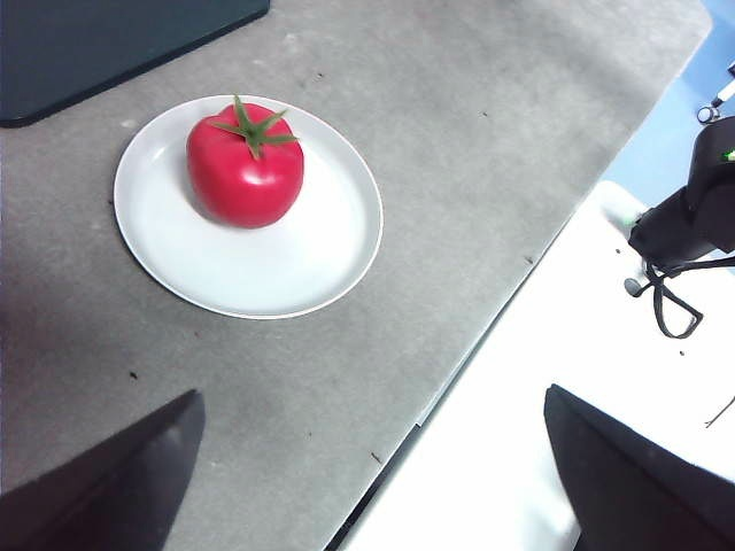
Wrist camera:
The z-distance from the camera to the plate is 0.376 m.
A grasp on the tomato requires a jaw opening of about 0.074 m.
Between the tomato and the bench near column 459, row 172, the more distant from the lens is the bench.
